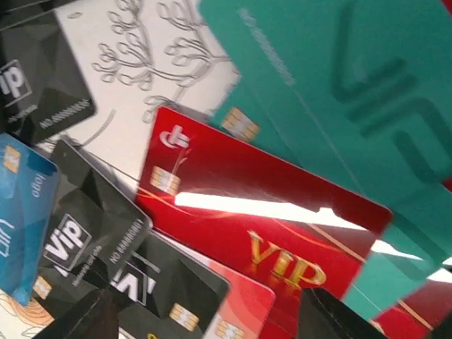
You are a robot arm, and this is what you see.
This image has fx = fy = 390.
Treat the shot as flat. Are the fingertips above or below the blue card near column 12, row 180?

The fingertips appear below the blue card near column 12, row 180 in the shot.

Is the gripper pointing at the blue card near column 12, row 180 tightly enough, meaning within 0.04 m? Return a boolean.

False

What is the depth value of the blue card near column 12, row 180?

Its depth is about 0.175 m.

